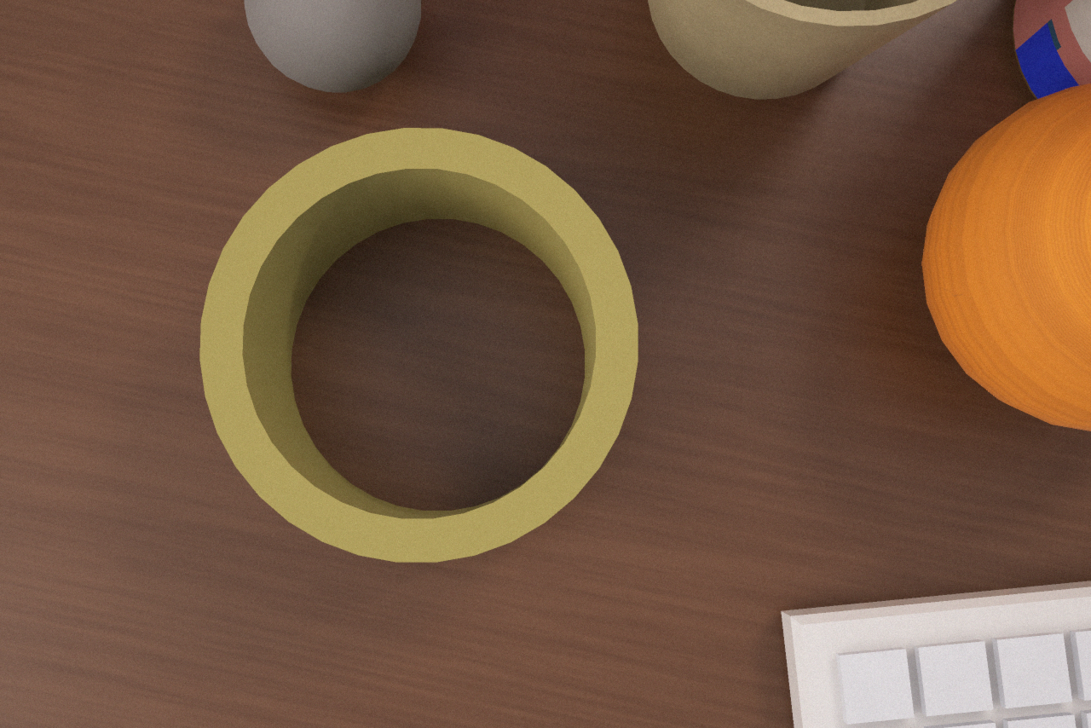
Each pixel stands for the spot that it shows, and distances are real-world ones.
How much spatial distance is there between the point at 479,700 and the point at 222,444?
9.2 centimetres

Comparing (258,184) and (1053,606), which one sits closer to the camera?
(1053,606)

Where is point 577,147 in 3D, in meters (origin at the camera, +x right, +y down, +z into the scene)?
(0.008, -0.057, 0.290)

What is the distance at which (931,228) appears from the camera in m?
0.26

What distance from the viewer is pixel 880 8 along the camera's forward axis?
0.916 ft

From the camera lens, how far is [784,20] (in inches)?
8.44

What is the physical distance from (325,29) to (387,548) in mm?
119

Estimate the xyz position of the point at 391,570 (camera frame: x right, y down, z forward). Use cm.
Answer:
(-3.9, 5.2, 27.9)

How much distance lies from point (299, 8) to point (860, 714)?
0.21m

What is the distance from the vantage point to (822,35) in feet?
0.72

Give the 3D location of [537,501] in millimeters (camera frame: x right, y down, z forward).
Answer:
(-2, 29, 233)

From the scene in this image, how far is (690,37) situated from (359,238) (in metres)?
0.10

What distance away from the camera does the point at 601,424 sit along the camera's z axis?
0.772 ft

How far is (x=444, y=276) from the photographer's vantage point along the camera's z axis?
0.940 feet

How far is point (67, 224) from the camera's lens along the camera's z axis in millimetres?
287

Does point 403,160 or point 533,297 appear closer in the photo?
point 403,160

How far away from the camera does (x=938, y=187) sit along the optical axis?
0.29m

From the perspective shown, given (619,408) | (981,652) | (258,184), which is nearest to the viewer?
(619,408)

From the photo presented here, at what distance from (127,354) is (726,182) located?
0.16m

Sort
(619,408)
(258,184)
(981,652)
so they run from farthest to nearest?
(258,184) > (981,652) > (619,408)

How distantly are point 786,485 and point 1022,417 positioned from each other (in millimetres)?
64

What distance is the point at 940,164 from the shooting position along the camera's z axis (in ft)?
0.95
